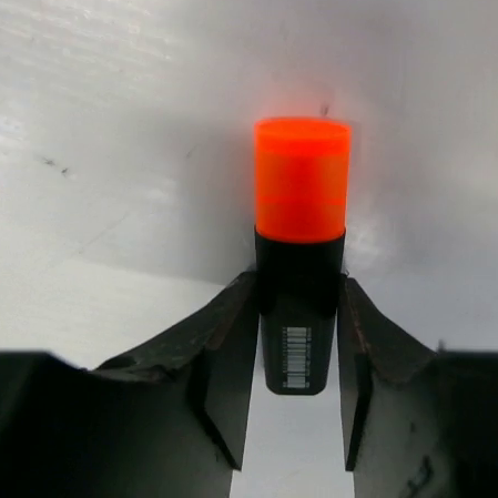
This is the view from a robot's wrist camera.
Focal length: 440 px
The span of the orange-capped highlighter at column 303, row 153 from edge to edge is 2.6 centimetres.
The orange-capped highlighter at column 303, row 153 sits 11.1 centimetres from the camera.
